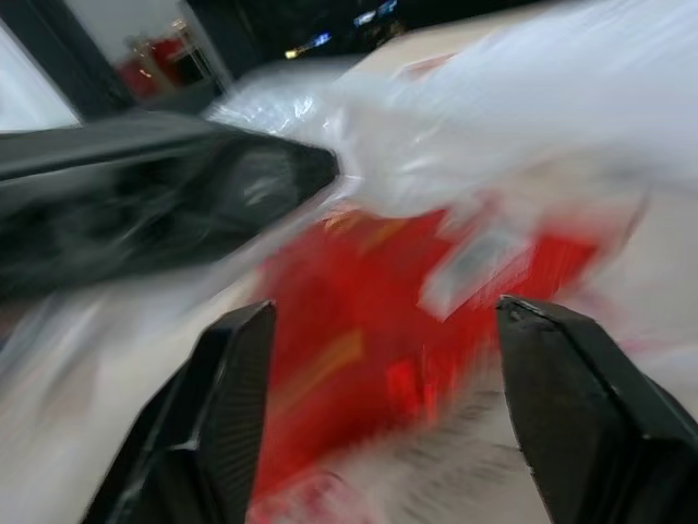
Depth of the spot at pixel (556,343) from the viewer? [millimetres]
Looks like 73 mm.
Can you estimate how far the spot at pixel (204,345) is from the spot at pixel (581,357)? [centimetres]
Roughly 6.1 cm in a straight line.
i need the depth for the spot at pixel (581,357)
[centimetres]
Roughly 6.8 cm from the viewpoint.
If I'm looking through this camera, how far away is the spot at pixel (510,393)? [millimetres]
The depth is 91 mm.
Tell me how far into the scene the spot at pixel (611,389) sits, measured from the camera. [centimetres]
The depth is 6.2 cm.
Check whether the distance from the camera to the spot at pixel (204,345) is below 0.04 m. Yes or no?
No.
